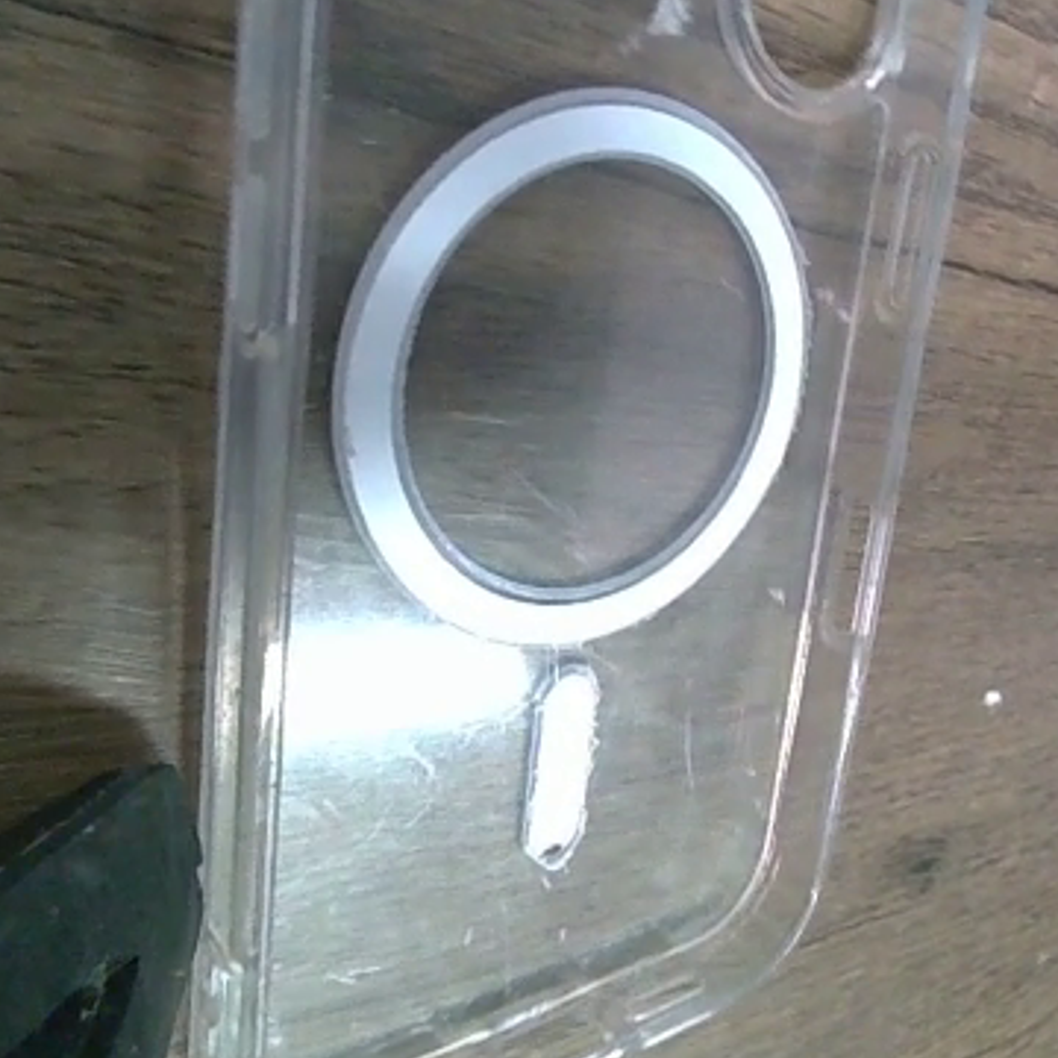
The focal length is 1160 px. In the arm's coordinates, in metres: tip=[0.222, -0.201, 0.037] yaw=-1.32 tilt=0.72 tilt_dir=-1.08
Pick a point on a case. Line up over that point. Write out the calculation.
Case: at (477, 900)
Going straight down, the gripper lands at: (504, 689)
Offset right in the picture ≈ -0.005 m
Offset up in the picture ≈ -0.023 m
Picture right, in the arm's axes = (cos(yaw), sin(yaw)) = (cos(-1.32), sin(-1.32)) = (0.248, -0.969)
Picture up, in the arm's axes = (-sin(yaw), cos(yaw)) = (0.969, 0.248)
Move = offset right × picture right + offset up × picture up = -0.005 × (0.248, -0.969) + (-0.023) × (0.969, 0.248) = (-0.024, -0.001) m
Goal = tip + move = (0.222, -0.201) + (-0.024, -0.001) = (0.198, -0.202) m
Distance to move = √((-0.024)² + (-0.001)²) = 0.024 m
Lined up before moving (within 0.02 m)? 0.024 ≥ 0.02, so no
